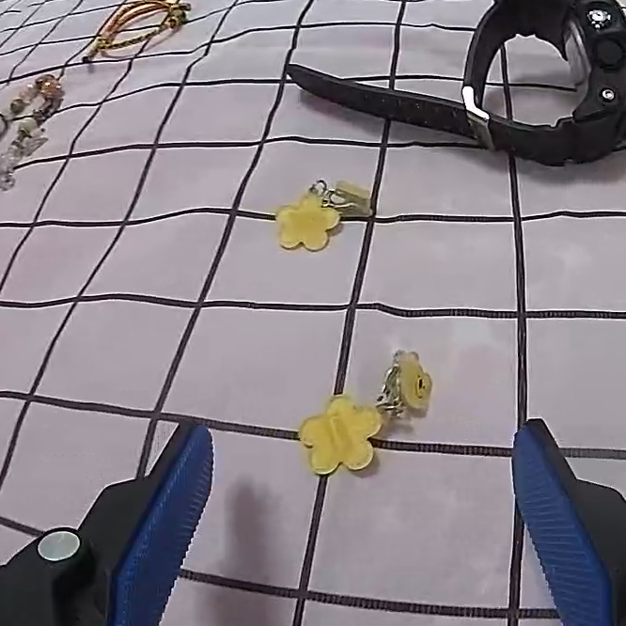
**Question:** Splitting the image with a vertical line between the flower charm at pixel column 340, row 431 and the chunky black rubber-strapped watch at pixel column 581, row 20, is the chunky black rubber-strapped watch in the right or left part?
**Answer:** right

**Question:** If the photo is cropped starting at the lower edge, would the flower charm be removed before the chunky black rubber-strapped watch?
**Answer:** yes

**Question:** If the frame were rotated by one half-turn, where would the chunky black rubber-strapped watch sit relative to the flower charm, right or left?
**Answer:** left

